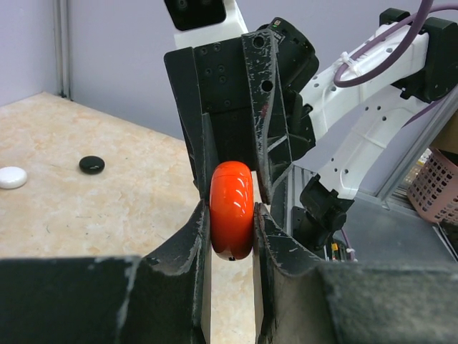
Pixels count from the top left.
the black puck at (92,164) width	2 in
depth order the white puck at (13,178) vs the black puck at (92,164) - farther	the black puck
